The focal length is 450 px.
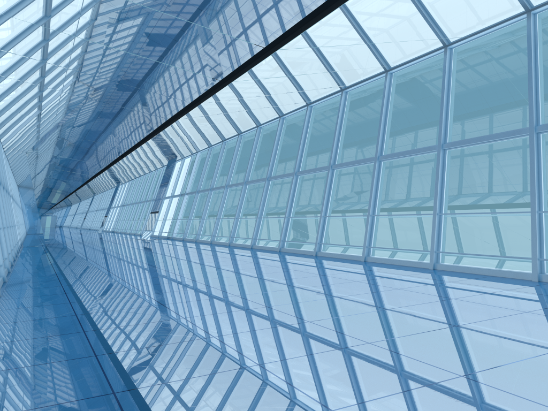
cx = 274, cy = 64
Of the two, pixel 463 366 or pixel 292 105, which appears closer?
pixel 463 366

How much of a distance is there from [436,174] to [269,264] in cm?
407

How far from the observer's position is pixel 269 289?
663cm

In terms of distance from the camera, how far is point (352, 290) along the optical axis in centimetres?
629

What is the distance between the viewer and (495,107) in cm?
5565

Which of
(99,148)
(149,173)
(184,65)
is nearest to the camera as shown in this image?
(184,65)

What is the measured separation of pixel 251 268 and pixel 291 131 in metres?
32.7

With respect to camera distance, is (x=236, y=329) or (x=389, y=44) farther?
(x=389, y=44)

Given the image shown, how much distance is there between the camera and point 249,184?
1738cm

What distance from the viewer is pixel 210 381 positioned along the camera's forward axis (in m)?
3.02

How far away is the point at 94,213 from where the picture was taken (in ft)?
186

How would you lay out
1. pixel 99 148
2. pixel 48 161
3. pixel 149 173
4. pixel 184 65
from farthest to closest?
pixel 149 173, pixel 48 161, pixel 99 148, pixel 184 65

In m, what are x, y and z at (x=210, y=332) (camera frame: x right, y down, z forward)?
(-0.60, 2.53, 4.28)

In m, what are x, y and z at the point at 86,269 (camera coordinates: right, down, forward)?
(-4.24, 4.63, 10.24)

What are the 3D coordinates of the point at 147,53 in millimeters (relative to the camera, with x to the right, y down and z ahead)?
(-2252, -198, 8096)

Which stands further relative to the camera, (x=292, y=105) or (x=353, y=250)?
(x=353, y=250)

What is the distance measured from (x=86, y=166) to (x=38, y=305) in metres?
18.8

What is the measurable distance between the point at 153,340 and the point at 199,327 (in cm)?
57

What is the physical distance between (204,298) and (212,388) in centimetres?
337

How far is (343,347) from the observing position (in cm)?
366

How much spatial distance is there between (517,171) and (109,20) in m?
57.7

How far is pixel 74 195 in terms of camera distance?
4878 cm

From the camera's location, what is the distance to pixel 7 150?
2163cm
